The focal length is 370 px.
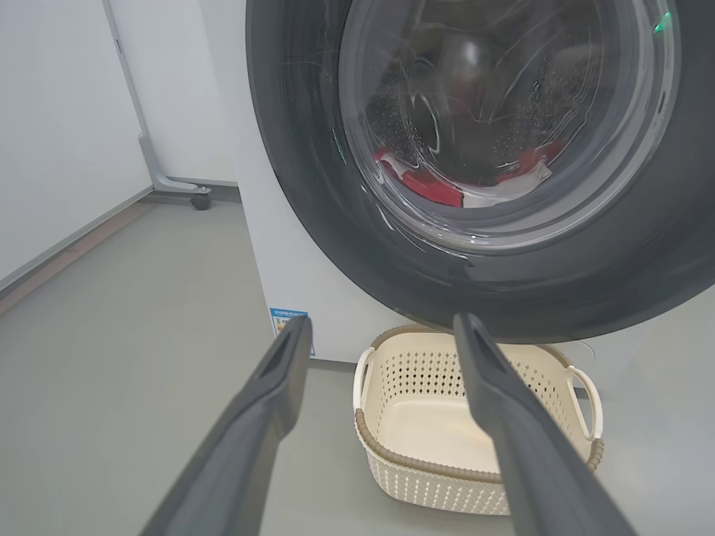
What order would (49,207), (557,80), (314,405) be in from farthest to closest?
1. (49,207)
2. (314,405)
3. (557,80)

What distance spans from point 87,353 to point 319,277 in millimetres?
427

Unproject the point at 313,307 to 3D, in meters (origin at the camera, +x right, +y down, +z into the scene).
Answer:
(-0.070, 0.065, 0.597)

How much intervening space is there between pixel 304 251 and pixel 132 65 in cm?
77.3

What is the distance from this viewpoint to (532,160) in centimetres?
44.8

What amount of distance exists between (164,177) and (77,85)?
0.29 metres

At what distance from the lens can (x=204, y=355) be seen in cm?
63.8

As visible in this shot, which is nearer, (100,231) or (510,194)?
(510,194)

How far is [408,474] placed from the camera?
0.37 m

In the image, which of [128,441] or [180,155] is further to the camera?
[180,155]

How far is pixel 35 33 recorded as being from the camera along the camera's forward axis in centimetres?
72.6

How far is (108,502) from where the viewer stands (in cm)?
43.7

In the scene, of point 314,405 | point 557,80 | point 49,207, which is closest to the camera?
point 557,80

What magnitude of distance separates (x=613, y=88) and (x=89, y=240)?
42.08 inches

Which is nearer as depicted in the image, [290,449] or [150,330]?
[290,449]

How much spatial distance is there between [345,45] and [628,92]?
0.30 meters

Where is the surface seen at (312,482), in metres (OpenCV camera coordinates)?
(-0.059, 0.285, 0.473)

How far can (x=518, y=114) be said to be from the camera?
17.08 inches

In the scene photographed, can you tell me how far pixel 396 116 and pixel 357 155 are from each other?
2.75 inches

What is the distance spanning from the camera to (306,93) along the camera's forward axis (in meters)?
0.42

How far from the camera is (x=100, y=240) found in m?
0.91

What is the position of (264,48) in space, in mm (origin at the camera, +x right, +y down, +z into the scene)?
(-96, -229, 393)

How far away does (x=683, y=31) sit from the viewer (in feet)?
0.98
